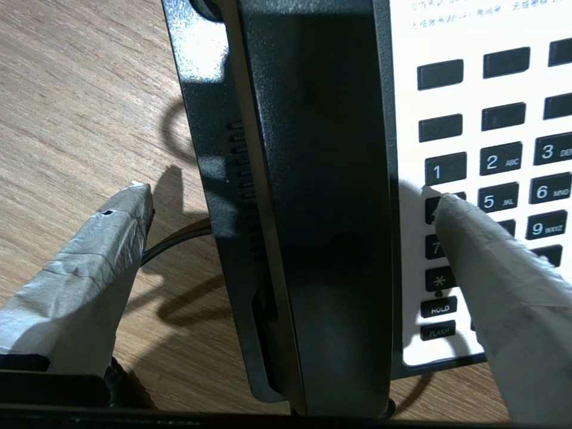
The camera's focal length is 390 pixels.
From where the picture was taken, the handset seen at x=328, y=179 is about 11.4 cm away.
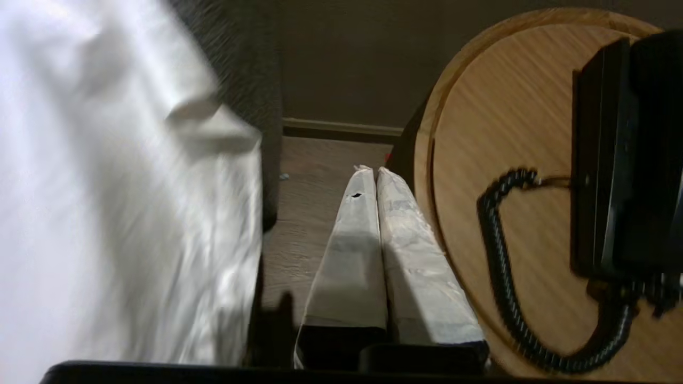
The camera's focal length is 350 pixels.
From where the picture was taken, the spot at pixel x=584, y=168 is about 31.1 cm away.
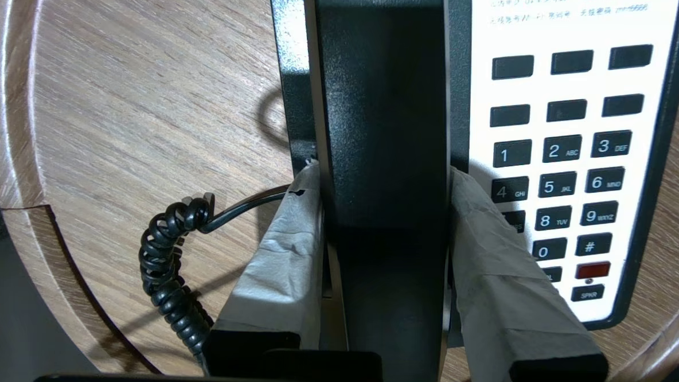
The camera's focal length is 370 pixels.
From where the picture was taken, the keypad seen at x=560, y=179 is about 15.1 cm away.
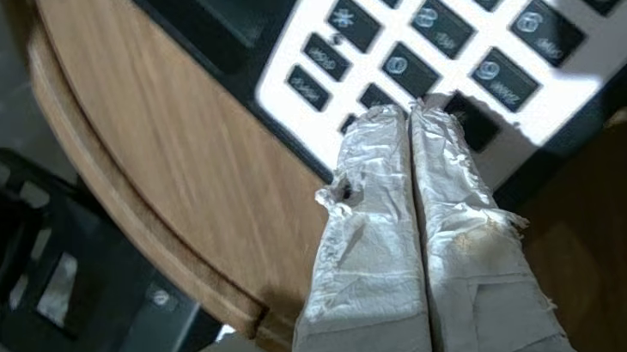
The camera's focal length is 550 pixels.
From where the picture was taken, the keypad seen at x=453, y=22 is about 12.7 cm away.
